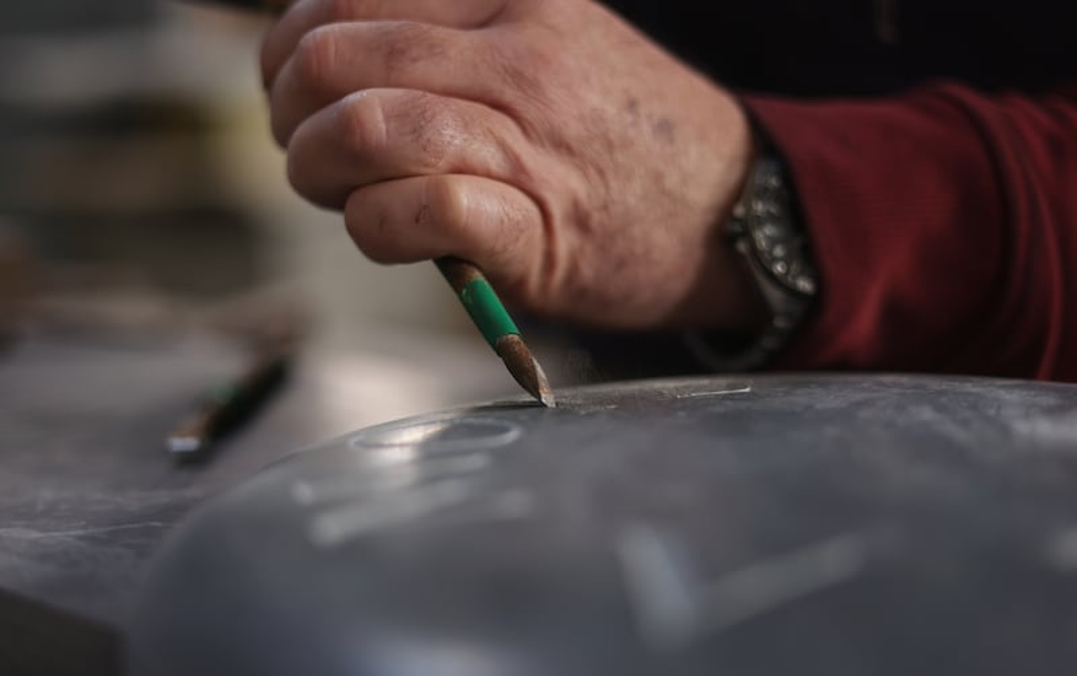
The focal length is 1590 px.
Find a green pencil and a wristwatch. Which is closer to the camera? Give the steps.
Green pencil: pixel (497, 326), depth ≈ 35.3 cm
Wristwatch: pixel (766, 263), depth ≈ 42.0 cm
Compare the depths: 35.3 < 42.0
Closer: green pencil
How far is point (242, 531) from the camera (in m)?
0.28
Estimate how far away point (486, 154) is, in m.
0.39
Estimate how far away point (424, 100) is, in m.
0.38
